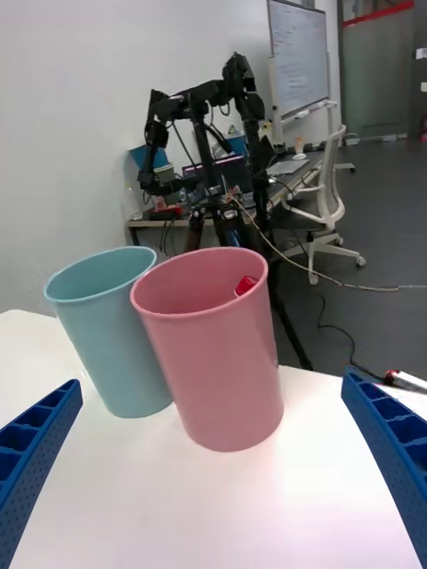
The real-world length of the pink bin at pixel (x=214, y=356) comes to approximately 11 inches.
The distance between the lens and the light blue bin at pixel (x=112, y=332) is 18 inches.
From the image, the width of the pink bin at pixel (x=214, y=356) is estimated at 5 inches.
